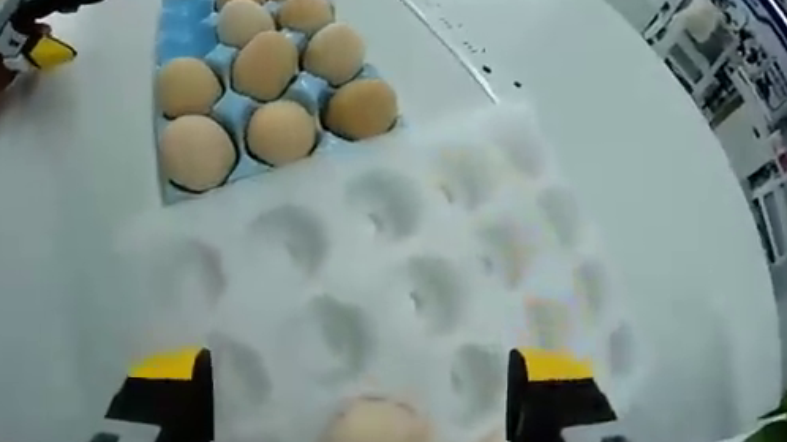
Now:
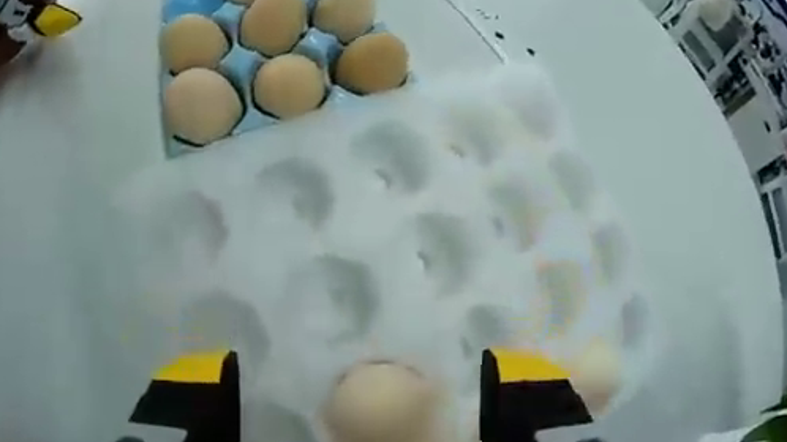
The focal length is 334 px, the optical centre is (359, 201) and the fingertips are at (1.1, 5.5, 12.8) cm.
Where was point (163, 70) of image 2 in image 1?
[157, 113]
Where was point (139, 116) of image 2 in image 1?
[134, 155]
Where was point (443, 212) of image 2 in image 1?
[433, 255]
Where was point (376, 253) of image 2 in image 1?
[370, 296]
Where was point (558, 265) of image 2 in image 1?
[546, 301]
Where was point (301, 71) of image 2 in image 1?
[292, 119]
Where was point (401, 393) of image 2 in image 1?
[394, 427]
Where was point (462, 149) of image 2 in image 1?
[451, 192]
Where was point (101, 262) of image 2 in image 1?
[100, 300]
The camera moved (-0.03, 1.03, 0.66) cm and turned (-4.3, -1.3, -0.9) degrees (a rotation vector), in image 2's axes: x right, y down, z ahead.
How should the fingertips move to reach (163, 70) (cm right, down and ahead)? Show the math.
Match in image 1: (157, 113)
Lens distortion: too large to triangulate
Depth by eye ≈ 20.8 cm
Right of the camera ≈ -15.0 cm
Down from the camera ≈ -10.0 cm
From the fingertips = (right, down, depth) - fingertips = (-15.0, -10.0, 20.8) - (1.1, 5.5, 12.8) = (-16.1, -15.5, 8.0) cm
Between the fingers? no
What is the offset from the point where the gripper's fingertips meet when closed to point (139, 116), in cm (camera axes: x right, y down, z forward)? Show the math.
Match in image 1: (134, 155)
Lens distortion: too large to triangulate
Depth by eye ≈ 19.1 cm
Right of the camera ≈ -15.4 cm
Down from the camera ≈ -6.0 cm
From the fingertips = (right, down, depth) - fingertips = (-15.4, -6.0, 19.1) - (1.1, 5.5, 12.8) = (-16.5, -11.5, 6.3) cm
Between the fingers? no
